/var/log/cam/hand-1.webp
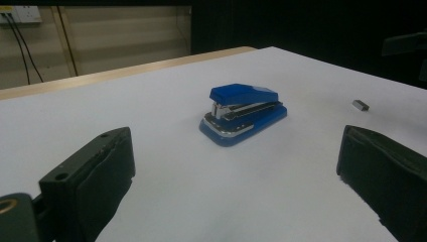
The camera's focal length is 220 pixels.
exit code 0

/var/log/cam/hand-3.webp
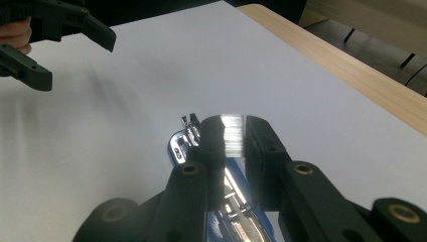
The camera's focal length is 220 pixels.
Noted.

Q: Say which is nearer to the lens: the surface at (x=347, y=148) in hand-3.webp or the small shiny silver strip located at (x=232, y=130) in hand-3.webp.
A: The small shiny silver strip located at (x=232, y=130) in hand-3.webp is the nearer one.
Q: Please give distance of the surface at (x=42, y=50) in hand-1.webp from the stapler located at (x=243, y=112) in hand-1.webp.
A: Around 135.2 centimeters.
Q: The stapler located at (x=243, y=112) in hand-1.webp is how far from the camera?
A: 27.9 centimeters or so.
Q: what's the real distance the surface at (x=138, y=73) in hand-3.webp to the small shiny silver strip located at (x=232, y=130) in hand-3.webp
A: Roughly 28.4 centimeters in a straight line.
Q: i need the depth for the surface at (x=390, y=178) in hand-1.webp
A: About 6.6 centimeters.
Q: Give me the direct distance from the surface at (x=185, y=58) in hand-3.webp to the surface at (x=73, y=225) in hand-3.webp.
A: Somewhere around 27.2 centimeters.
